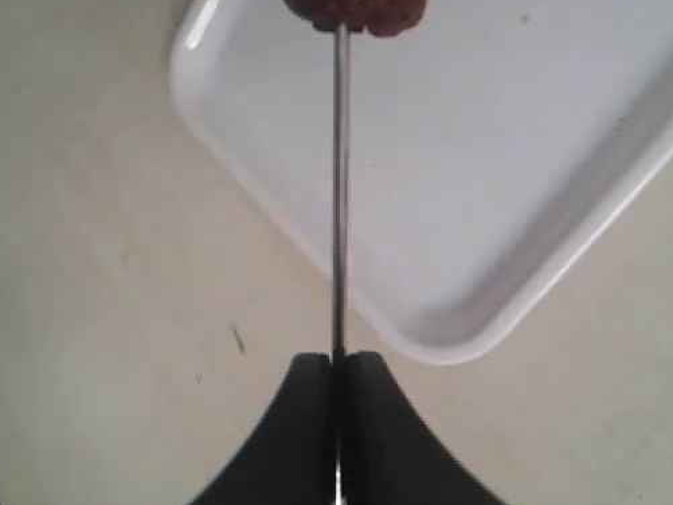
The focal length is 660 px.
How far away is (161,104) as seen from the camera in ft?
1.053

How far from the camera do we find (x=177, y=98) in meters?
0.307

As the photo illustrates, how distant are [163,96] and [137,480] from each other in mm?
192

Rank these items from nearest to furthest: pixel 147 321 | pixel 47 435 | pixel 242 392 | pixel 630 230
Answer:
pixel 630 230 → pixel 242 392 → pixel 147 321 → pixel 47 435

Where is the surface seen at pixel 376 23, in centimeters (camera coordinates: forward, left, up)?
(10.0, -0.6, 3.5)

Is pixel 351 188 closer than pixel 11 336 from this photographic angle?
Yes

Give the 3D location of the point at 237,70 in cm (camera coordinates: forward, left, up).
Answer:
(29.1, 4.4, 8.1)

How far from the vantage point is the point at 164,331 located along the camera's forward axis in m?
0.325

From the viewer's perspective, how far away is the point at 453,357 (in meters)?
0.235

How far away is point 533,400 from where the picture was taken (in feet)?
0.740

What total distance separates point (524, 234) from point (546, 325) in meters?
0.031

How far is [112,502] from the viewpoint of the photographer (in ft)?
1.156

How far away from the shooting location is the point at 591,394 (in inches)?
8.48

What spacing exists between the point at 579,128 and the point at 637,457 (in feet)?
0.339

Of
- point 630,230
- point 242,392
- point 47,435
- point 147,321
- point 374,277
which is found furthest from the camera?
point 47,435

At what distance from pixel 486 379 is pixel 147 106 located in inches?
8.24

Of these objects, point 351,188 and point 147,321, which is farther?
point 147,321

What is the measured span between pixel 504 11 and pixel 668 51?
0.054 metres

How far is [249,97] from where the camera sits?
28.8 cm

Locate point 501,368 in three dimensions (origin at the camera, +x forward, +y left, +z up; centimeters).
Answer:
(23.1, -5.7, -4.0)

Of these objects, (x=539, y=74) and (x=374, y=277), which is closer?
(x=539, y=74)

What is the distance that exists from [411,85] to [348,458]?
172 mm

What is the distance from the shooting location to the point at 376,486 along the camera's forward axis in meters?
0.077
